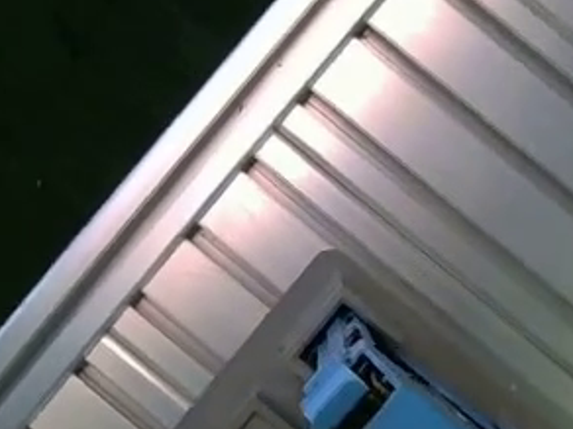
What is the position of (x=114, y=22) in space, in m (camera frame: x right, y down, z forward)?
(-0.258, -0.291, 1.185)

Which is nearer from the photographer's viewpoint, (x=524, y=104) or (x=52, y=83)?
(x=524, y=104)

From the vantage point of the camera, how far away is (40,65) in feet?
3.904

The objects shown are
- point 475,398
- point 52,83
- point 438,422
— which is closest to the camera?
point 438,422

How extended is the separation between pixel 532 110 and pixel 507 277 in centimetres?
7.7

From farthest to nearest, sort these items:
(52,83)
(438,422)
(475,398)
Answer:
(52,83) > (475,398) > (438,422)

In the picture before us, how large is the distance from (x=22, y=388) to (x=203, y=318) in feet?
0.287

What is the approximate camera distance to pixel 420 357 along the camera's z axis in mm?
341

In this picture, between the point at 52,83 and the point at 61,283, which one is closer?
the point at 61,283

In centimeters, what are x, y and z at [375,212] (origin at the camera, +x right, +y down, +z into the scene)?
(4.1, -0.1, 35.1)

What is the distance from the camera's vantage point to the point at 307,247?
1.152ft

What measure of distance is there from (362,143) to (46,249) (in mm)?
926

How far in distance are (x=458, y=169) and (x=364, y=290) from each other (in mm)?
70

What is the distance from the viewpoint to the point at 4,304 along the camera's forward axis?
1190 mm

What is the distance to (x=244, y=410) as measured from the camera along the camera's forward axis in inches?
13.14

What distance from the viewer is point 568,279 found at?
34.5cm

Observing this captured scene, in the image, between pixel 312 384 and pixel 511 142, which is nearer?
pixel 312 384

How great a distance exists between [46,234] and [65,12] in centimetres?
33.6

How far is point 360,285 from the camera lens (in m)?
0.343

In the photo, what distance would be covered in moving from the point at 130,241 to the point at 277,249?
6.7 centimetres

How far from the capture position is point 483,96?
34.9 centimetres

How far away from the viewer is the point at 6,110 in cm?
119.2

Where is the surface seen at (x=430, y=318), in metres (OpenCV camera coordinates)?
(0.065, 0.047, 0.348)
